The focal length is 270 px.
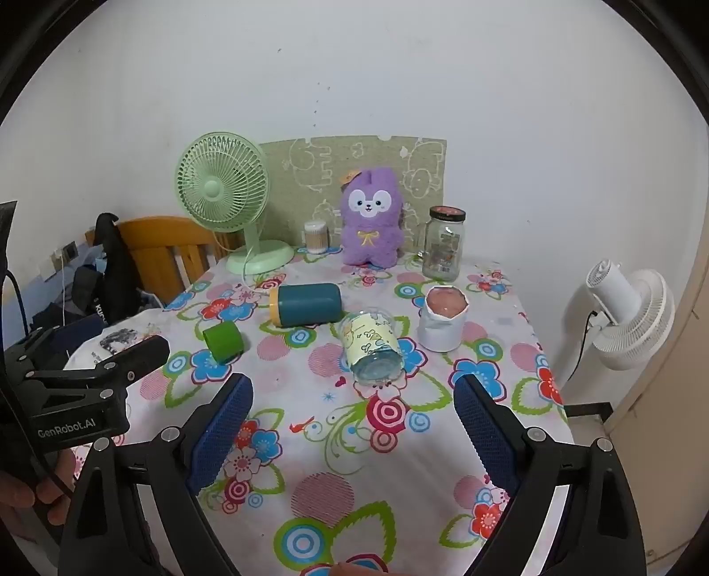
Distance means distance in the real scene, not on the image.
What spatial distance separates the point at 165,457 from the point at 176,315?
0.50 meters

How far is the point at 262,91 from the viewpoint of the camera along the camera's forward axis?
501mm

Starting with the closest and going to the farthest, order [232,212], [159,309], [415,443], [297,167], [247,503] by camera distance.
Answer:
[247,503]
[415,443]
[232,212]
[297,167]
[159,309]

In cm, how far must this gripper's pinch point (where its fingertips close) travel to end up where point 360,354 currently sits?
16.9

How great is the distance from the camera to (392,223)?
0.56 metres

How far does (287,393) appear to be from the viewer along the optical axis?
31.8cm

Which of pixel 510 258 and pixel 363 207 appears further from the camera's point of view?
pixel 510 258

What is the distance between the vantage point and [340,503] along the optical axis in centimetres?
20.3

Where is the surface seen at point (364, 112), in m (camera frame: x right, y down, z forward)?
(0.027, -0.432, 0.509)

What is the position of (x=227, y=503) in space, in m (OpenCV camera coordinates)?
(-0.123, 0.196, 0.193)

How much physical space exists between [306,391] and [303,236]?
0.47 meters

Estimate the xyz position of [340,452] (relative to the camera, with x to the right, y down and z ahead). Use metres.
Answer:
(-0.012, 0.154, 0.251)

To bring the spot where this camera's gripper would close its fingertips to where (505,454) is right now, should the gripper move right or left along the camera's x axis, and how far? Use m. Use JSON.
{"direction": "right", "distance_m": 0.048}

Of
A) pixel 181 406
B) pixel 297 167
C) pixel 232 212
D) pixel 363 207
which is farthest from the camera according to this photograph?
pixel 297 167

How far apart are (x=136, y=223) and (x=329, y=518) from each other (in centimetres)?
106.8

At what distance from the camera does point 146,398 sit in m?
0.29

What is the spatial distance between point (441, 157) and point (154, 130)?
2.872 ft

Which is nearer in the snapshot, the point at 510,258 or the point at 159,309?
the point at 510,258

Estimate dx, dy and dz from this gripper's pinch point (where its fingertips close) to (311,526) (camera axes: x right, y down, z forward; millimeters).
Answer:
(-38, 164, 53)

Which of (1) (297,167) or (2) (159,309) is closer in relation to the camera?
(1) (297,167)

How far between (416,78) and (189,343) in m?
0.70

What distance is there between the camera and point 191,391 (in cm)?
31.2

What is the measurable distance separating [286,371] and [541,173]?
692mm

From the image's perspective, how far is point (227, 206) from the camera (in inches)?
18.61

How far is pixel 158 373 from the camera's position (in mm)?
333

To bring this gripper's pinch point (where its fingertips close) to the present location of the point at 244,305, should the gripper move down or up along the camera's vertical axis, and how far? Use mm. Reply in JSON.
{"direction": "up", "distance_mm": 33}

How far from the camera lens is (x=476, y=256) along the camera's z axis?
641 mm
